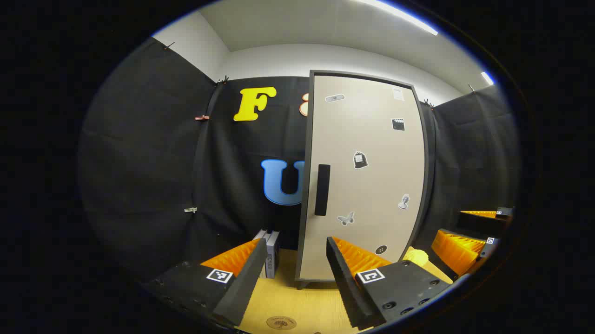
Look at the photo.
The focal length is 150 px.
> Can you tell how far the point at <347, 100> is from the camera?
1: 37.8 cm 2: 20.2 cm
1
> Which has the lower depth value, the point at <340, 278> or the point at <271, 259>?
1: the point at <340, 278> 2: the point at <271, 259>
1
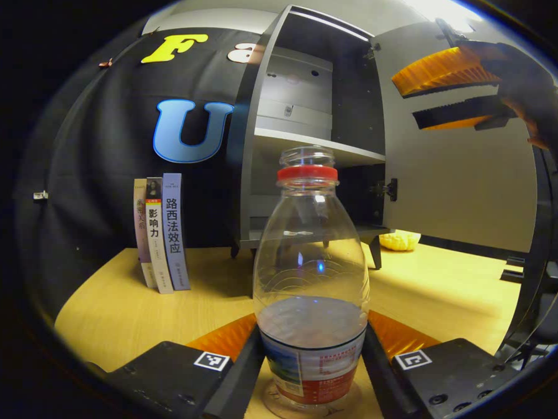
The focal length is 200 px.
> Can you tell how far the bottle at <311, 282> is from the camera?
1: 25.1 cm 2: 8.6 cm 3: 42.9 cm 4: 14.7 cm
2
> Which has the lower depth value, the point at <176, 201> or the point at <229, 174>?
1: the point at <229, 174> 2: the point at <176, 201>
2
